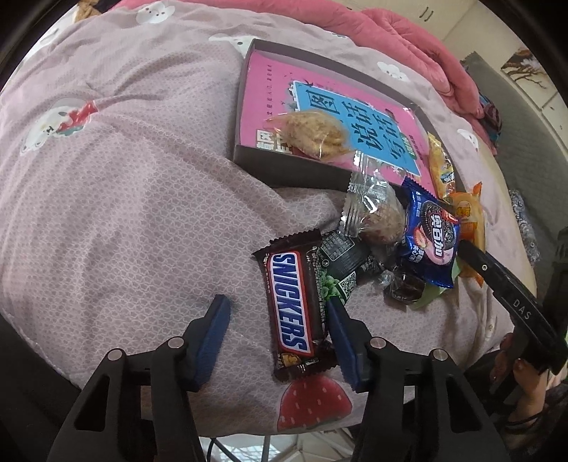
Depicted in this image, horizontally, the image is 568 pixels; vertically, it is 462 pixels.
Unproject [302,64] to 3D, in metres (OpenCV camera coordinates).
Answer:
(0.032, -0.252, 0.231)

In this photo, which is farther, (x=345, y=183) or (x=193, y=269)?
(x=345, y=183)

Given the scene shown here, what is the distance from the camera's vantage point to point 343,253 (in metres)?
0.131

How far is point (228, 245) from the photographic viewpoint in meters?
0.125

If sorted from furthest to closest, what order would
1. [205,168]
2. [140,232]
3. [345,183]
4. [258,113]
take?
[258,113]
[345,183]
[205,168]
[140,232]

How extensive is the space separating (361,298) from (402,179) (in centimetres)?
15.0

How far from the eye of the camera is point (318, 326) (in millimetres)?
107

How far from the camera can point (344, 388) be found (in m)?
0.122

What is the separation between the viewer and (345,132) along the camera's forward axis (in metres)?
0.150

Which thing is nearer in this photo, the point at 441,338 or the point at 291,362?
the point at 291,362

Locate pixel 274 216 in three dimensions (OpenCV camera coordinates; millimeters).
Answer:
(-3, -17, 134)

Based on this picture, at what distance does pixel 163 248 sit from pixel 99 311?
0.058 m

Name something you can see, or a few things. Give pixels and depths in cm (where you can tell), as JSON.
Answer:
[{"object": "blue Oreo pack", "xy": [431, 234], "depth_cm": 13.7}, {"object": "clear-wrapped biscuit", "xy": [314, 133]}, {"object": "yellow drumstick snack", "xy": [440, 165], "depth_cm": 22.2}, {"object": "mauve patterned cover", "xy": [124, 213], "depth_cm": 10.9}, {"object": "orange-wrapped bread", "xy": [468, 216]}, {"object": "clear-wrapped cake", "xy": [376, 213]}]

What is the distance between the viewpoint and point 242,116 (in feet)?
0.541

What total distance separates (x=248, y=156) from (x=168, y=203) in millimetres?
56

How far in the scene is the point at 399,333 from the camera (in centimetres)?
14.4

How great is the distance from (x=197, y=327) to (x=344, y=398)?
11.2 centimetres

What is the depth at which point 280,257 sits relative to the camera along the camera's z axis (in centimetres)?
12.1
